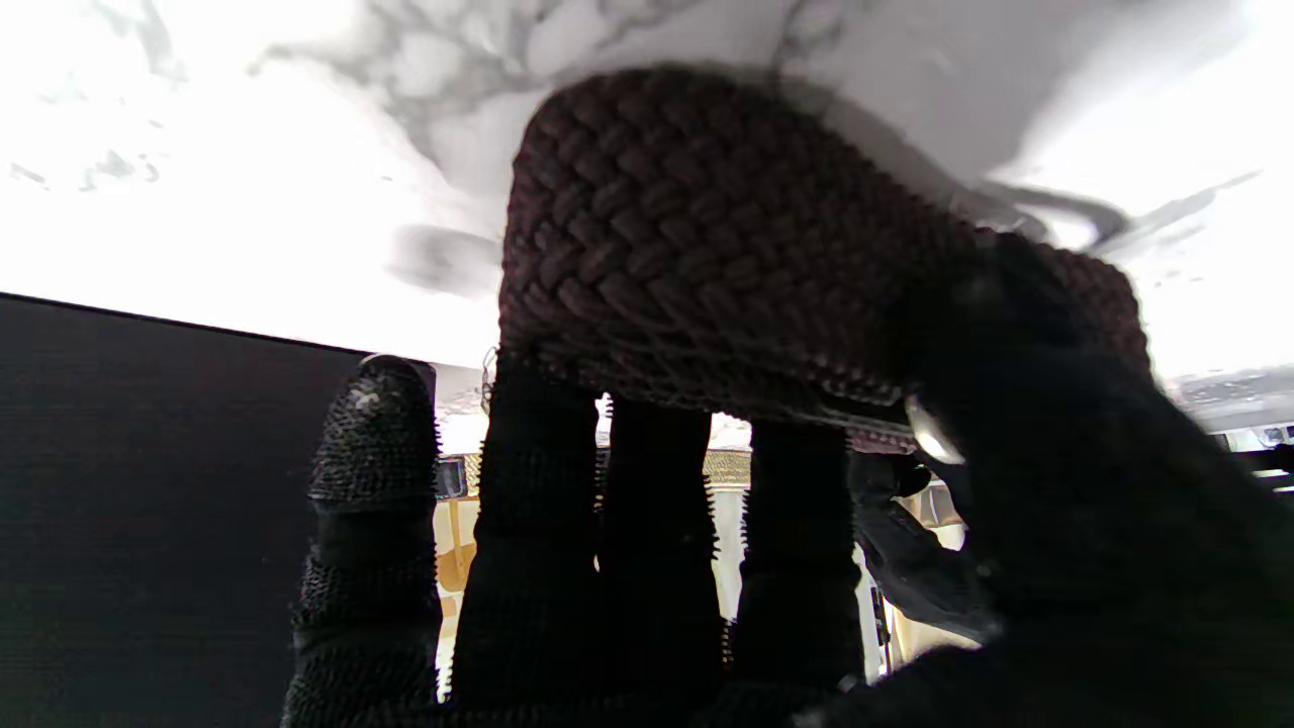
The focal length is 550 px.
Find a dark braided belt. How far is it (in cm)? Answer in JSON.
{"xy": [721, 251], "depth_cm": 6.5}
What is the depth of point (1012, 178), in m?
0.100
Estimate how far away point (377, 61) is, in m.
0.067
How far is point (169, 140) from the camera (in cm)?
7.7
